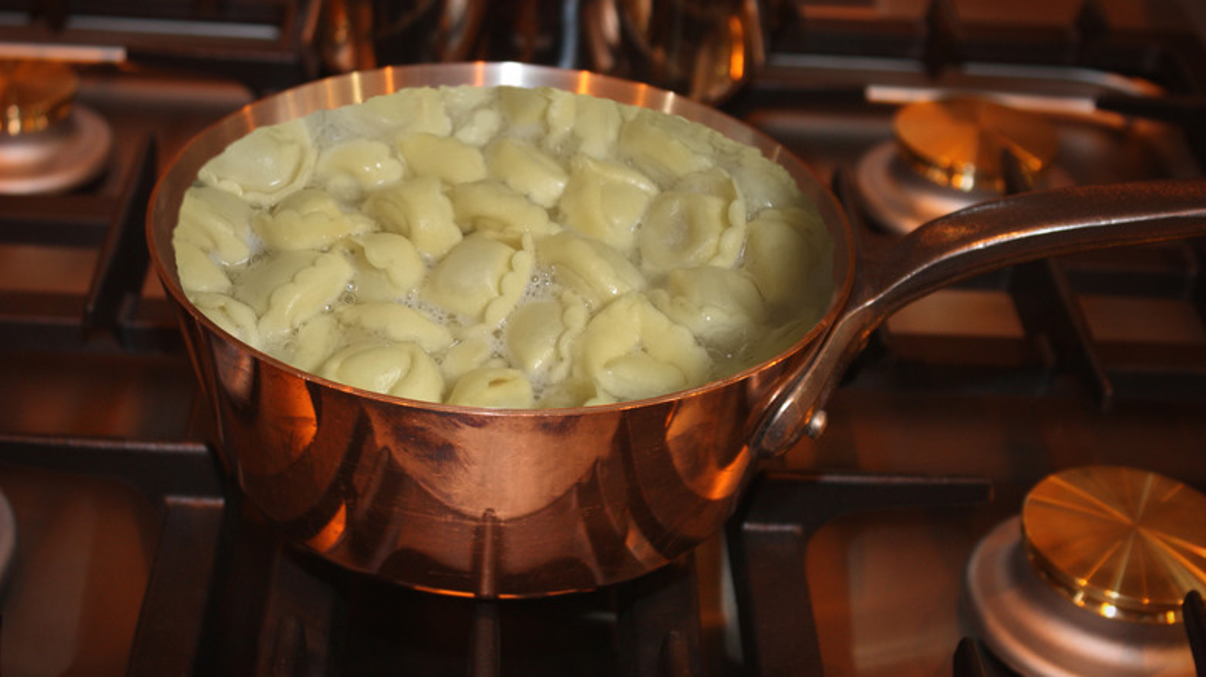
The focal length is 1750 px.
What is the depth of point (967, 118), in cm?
66.4
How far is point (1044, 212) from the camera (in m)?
0.46
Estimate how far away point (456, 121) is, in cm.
55.5
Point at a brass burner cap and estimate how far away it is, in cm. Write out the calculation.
Position in the image: (973, 141)
Edges: (895, 135), (1056, 147)
Size in the image = √((1056 - 895)² + (147 - 135)²) = 161 px
True size ≈ 6.0 cm
Distance = focal length × true size / size in the image = 1750 × 6.0 / 161 = 65.2 cm
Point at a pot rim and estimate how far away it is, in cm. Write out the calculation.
Position in the image: (498, 74)
Edges: (164, 173), (851, 235)
Size in the image = √((851 - 164)² + (235 - 173)²) = 690 px
True size ≈ 21.0 cm
Distance = focal length × true size / size in the image = 1750 × 21.0 / 690 = 53.3 cm
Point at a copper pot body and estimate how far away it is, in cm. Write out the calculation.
Position in the image: (452, 453)
Edges: (186, 323), (730, 509)
Size in the image = √((730 - 186)² + (509 - 323)²) = 575 px
True size ≈ 14.9 cm
Distance = focal length × true size / size in the image = 1750 × 14.9 / 575 = 45.3 cm
